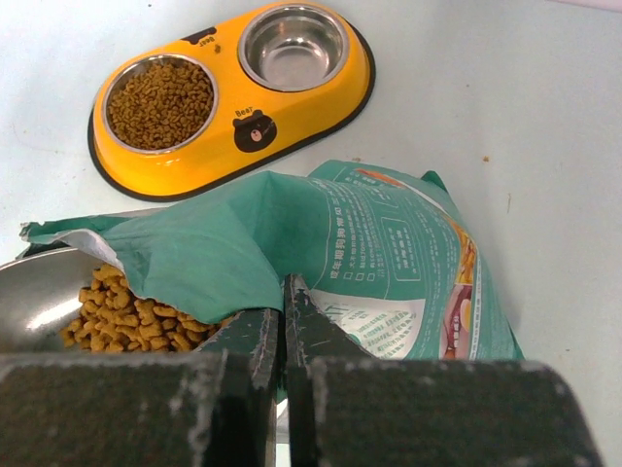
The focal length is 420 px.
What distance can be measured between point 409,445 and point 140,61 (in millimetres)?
563

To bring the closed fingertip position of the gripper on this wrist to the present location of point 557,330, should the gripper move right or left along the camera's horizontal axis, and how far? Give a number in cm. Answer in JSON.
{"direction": "right", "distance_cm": 26.2}

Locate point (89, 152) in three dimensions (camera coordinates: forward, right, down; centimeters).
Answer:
(50.7, -27.8, -10.2)

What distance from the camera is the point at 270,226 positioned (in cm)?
14.9

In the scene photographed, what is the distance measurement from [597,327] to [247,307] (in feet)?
1.519

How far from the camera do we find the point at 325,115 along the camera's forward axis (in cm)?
50.2

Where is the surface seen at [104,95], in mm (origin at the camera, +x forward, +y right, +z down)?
(484, -248, -165)

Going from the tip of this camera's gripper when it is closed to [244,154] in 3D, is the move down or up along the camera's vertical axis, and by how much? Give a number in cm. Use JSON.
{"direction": "up", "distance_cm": 11.0}

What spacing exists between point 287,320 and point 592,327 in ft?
1.502

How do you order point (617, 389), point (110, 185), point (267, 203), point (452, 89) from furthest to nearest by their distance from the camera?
1. point (452, 89)
2. point (110, 185)
3. point (617, 389)
4. point (267, 203)

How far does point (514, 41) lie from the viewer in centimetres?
56.2

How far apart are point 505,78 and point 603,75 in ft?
0.392

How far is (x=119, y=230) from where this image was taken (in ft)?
0.462

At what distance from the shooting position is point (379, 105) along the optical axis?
531mm

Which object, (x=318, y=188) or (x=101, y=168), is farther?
(x=101, y=168)

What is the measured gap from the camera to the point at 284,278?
140 millimetres

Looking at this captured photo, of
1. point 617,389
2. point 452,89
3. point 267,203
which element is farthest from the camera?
point 452,89

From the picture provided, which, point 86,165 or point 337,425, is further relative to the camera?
point 86,165

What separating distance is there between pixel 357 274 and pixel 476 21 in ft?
1.773

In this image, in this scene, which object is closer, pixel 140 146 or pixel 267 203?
pixel 267 203

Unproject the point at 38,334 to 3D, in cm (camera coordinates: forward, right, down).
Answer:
(18.4, -12.6, 4.7)

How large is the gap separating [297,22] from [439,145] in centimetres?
23.8

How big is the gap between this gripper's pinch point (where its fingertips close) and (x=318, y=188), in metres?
0.045

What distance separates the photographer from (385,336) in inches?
7.04

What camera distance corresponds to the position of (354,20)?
0.574 meters

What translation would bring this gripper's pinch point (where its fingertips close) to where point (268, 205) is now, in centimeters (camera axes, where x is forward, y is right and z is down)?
(0.2, -0.6, -2.8)

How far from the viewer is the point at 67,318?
18.9 centimetres
